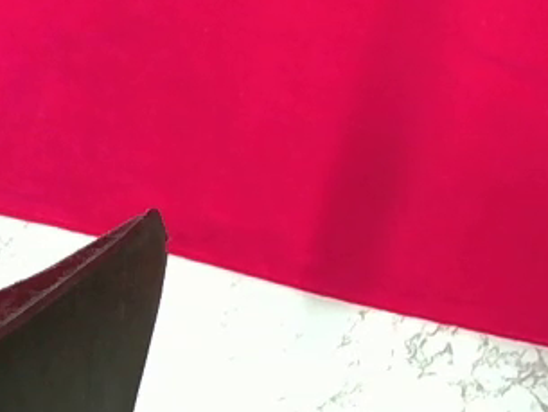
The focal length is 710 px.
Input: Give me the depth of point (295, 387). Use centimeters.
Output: 28.8
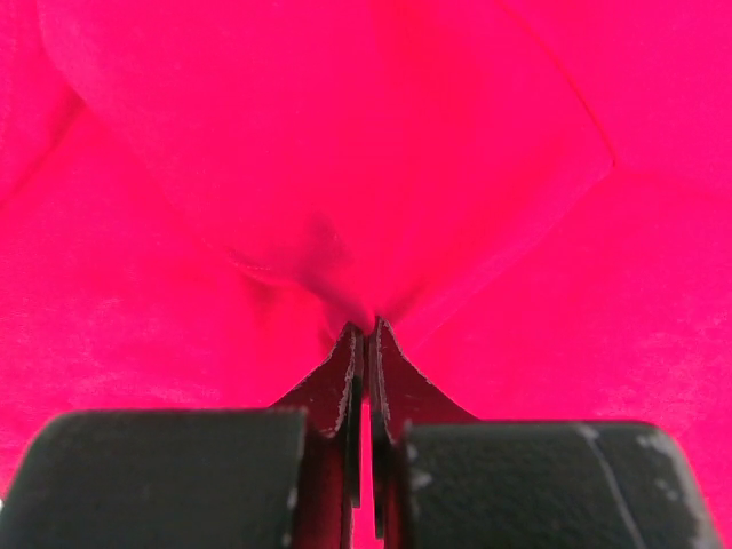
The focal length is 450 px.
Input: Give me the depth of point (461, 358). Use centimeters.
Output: 17.5
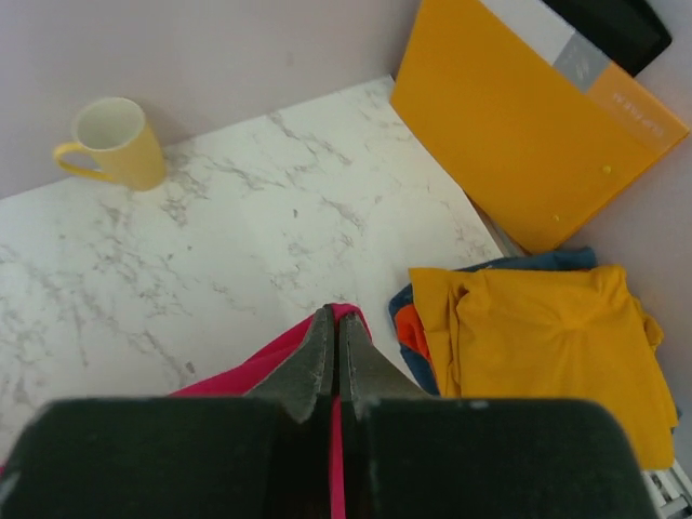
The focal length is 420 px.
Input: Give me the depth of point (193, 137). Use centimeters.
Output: 60.8
